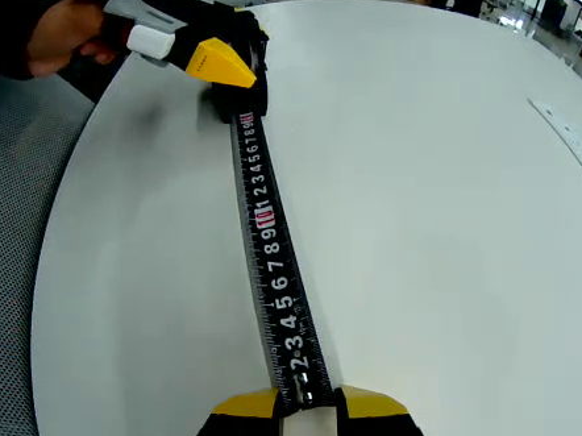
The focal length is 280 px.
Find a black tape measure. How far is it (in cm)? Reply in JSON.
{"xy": [286, 323], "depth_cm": 12.8}
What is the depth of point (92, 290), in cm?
15.1
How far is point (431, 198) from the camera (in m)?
0.170
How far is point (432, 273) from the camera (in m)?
0.148
